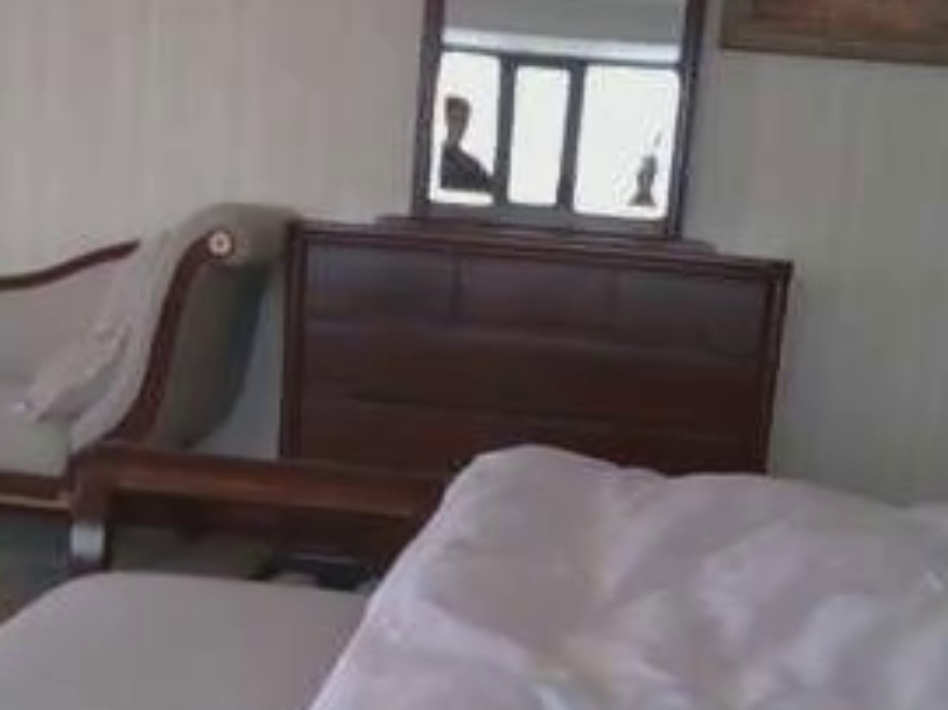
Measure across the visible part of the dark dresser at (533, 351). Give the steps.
True size ≈ 112.9 cm
Opposite edges: (285, 339), (777, 363)
Size in pixels = √((777 - 285)² + (363 - 339)²) = 493 px
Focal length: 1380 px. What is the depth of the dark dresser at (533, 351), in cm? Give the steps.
Depth = focal length · true size / size in pixels = 1380 · 112.9 / 493 = 316.0 cm
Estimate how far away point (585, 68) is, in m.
3.422
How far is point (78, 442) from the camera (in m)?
3.036
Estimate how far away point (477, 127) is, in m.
3.466
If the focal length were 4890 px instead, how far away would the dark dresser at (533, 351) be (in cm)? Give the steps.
Depth = focal length · true size / size in pixels = 4890 · 112.9 / 493 = 1119.8 cm
